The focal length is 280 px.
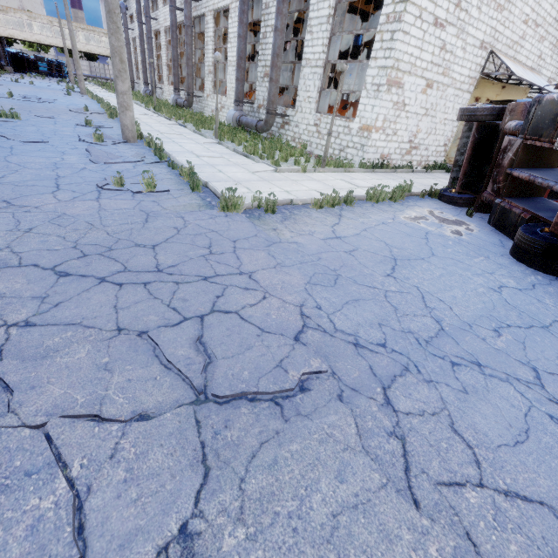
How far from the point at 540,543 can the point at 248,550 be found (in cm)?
178

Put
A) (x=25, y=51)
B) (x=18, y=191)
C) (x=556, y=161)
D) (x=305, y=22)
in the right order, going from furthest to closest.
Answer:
(x=25, y=51) > (x=305, y=22) > (x=556, y=161) > (x=18, y=191)

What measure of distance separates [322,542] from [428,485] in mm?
860

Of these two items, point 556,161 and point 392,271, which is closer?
point 392,271

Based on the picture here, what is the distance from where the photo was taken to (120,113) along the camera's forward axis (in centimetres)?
983

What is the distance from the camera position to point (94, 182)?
6121 mm

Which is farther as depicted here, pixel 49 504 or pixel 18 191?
pixel 18 191

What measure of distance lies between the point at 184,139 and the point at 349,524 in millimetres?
14458

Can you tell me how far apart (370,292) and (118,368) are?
3.07m

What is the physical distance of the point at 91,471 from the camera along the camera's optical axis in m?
1.65

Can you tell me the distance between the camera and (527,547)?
5.51 feet

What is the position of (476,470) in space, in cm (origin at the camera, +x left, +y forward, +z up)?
(-143, 202, -139)

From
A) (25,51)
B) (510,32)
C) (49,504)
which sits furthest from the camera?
(25,51)

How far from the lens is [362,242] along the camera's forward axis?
210 inches

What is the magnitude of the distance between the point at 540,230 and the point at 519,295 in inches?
90.1

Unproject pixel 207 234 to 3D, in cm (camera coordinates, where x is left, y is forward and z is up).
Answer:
(120, 472, 76)

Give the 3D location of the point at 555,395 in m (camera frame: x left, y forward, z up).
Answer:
(-2.72, 2.74, -1.14)

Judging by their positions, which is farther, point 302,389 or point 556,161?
point 556,161

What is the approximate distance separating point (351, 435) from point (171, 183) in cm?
671

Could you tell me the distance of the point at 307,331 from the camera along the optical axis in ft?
9.91

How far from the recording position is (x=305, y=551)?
1502mm

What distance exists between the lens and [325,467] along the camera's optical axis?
1860mm

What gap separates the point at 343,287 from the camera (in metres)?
3.89
